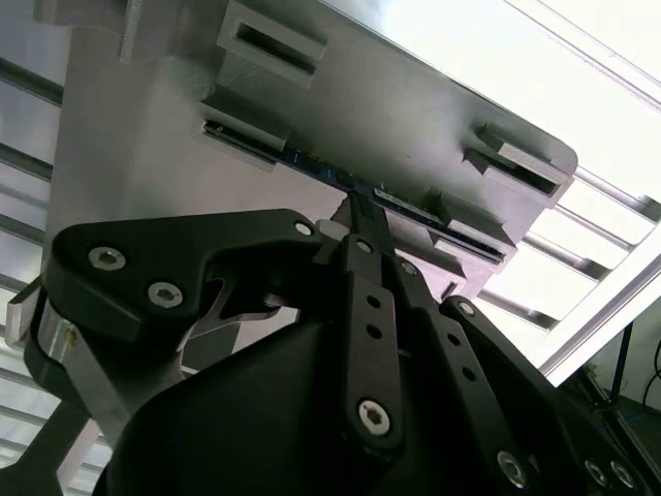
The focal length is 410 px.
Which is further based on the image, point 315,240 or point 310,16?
point 310,16

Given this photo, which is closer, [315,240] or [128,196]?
[315,240]

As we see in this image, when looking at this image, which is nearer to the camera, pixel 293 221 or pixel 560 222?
pixel 293 221

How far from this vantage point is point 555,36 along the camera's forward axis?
0.530 feet

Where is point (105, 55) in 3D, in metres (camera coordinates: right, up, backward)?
(-0.090, 0.076, -0.163)

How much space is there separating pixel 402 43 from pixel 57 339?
154 millimetres

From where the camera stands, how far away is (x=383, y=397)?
70 millimetres

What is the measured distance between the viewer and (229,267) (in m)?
0.101

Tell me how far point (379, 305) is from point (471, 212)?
0.114 metres

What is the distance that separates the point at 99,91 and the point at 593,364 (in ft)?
4.582

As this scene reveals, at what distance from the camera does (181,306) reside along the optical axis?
0.075 m

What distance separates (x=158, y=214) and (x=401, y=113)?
0.123m

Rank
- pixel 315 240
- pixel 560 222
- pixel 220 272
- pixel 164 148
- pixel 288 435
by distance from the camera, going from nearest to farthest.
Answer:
1. pixel 288 435
2. pixel 220 272
3. pixel 315 240
4. pixel 164 148
5. pixel 560 222

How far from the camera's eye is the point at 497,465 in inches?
2.60

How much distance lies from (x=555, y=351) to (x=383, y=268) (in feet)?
0.587

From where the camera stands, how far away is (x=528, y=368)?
0.351 feet

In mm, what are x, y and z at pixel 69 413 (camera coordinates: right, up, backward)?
(-73, -47, -114)

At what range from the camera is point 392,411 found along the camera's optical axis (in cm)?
6.8

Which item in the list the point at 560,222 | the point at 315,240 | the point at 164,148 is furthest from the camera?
the point at 560,222

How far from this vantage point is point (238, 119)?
0.153m

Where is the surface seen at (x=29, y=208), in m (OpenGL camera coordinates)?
(-0.154, 0.019, -0.207)

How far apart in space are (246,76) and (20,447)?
0.330m

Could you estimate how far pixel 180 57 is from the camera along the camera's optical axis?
0.534 ft
